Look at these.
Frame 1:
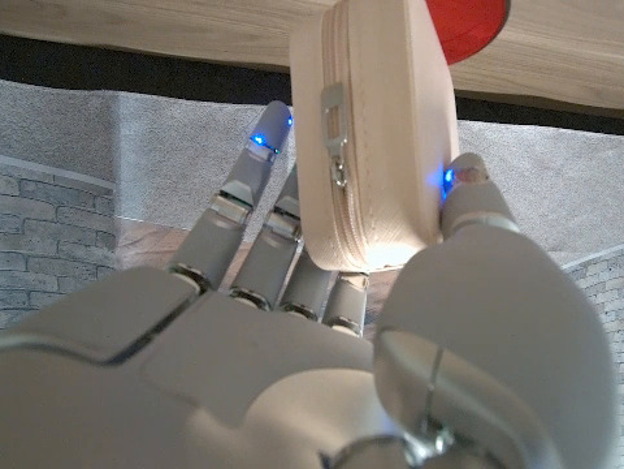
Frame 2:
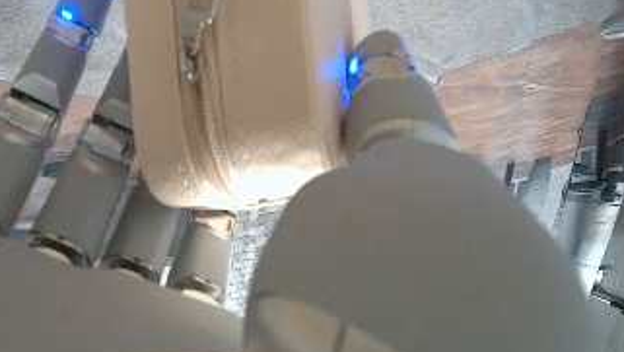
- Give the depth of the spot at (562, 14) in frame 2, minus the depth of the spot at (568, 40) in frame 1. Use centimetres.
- 53.1 centimeters
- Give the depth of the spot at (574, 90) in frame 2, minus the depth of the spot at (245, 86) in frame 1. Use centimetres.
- 45.0 centimeters
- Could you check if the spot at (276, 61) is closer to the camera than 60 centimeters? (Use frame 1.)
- yes
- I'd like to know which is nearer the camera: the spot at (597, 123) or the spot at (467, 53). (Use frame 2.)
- the spot at (467, 53)
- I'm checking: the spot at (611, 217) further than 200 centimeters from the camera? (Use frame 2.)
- no
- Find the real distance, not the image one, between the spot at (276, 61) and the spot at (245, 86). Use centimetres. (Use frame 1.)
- 6.1 centimeters
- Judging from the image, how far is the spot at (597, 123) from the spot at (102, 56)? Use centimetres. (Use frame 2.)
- 94.9 centimeters
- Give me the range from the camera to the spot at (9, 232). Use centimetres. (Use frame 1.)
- 45.6 centimeters
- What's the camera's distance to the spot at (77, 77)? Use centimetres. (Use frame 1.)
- 47.7 centimeters
